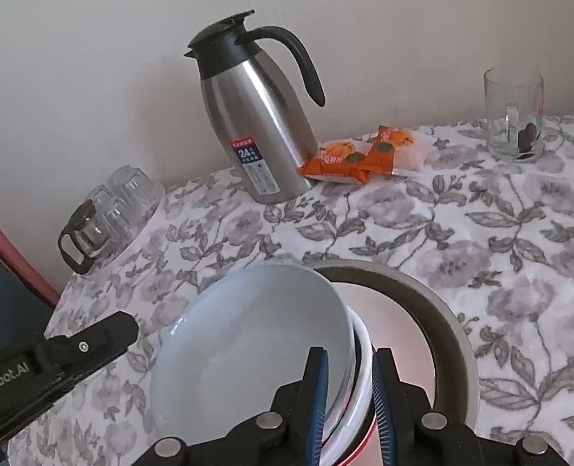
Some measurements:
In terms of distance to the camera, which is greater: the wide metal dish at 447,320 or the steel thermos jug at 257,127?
steel thermos jug

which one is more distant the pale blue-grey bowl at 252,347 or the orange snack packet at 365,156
orange snack packet

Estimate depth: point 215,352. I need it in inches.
7.2

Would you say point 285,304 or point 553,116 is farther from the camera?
point 553,116

